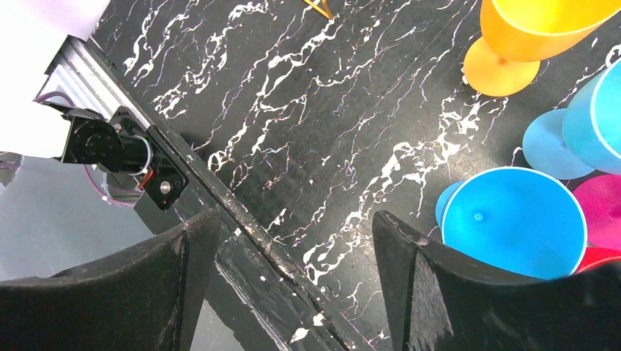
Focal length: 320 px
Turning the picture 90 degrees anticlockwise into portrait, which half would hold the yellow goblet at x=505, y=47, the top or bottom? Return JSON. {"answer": "top"}
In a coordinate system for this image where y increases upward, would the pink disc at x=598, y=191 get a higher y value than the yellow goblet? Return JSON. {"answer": "no"}
